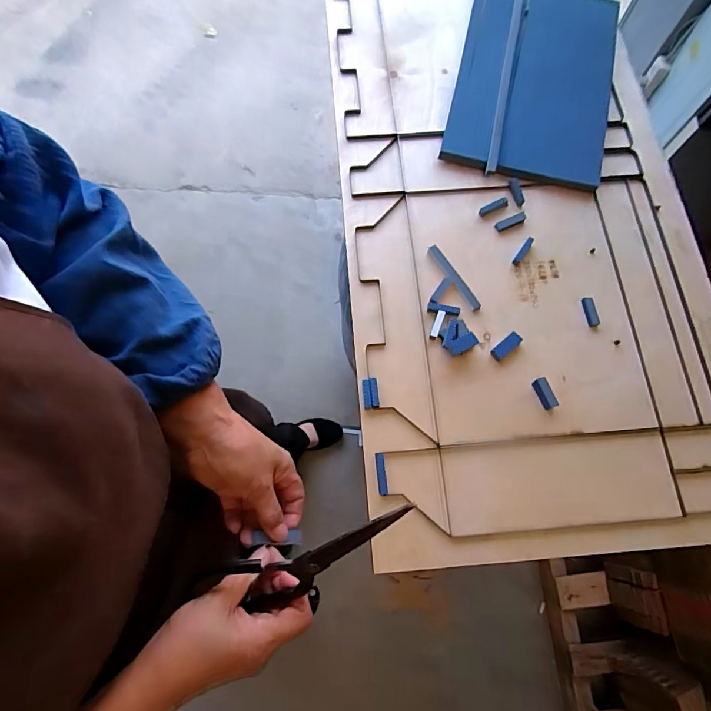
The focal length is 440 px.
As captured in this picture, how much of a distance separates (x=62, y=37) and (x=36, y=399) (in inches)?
105.76

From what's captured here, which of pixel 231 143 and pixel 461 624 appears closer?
pixel 461 624

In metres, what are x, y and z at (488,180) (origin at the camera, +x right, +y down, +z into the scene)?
(0.187, -0.247, 0.621)

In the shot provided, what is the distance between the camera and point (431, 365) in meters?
0.541

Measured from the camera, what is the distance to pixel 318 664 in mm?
1295

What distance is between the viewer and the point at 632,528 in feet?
1.597

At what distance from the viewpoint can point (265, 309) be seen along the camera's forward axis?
1.557 meters

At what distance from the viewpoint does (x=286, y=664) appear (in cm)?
131.6

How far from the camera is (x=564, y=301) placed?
573 mm

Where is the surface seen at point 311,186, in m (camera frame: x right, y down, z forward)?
(-0.166, -0.641, 1.667)

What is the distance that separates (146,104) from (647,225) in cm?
200.1

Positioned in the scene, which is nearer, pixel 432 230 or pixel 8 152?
pixel 8 152

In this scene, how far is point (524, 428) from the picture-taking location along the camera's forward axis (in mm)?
524

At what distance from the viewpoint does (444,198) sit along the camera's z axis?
62.0cm

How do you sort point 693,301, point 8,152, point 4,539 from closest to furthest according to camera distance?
point 4,539, point 8,152, point 693,301

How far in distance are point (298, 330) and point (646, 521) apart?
117.7cm

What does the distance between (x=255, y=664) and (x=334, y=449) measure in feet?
3.305

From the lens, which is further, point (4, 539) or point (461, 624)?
point (461, 624)

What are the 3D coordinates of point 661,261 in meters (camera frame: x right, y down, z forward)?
(0.418, -0.128, 0.601)

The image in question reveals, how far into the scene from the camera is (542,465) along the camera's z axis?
20.12 inches

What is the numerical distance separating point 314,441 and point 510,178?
911 millimetres

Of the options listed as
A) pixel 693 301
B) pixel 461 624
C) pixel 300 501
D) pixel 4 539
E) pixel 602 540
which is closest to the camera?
pixel 4 539

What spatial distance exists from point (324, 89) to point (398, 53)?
1358 mm
